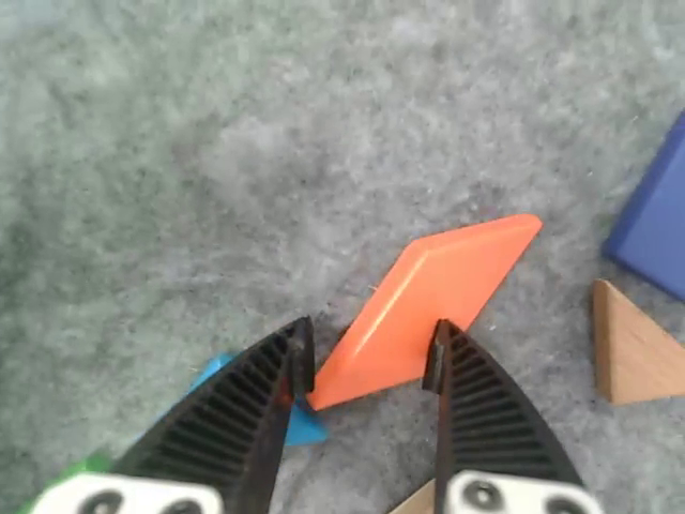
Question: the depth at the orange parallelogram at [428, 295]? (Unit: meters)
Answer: I'd estimate 0.128 meters.

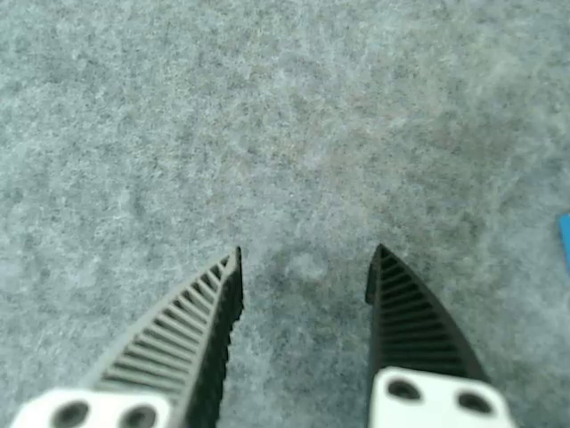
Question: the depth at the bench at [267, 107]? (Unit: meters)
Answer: I'd estimate 0.145 meters.

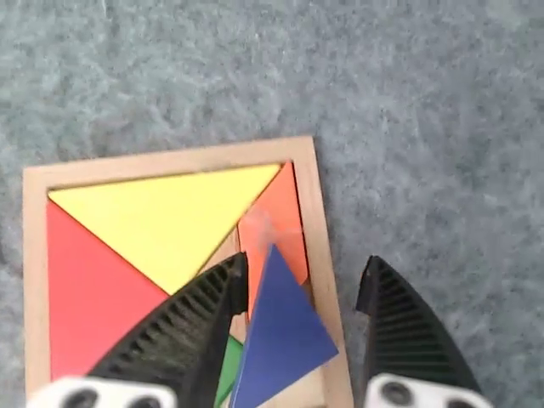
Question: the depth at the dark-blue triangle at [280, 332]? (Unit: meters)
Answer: I'd estimate 0.145 meters.

